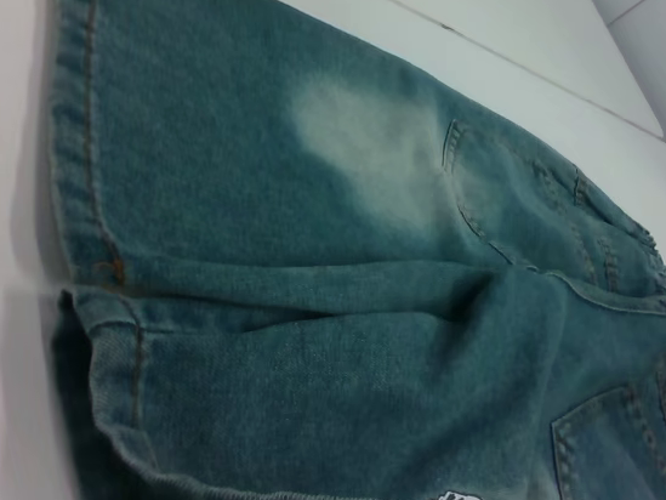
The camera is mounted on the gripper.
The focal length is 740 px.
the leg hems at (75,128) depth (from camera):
10 inches.
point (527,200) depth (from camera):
19 inches.
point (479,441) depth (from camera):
12 inches.
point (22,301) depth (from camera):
8 inches.
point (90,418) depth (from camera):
8 inches.
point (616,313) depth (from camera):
17 inches.
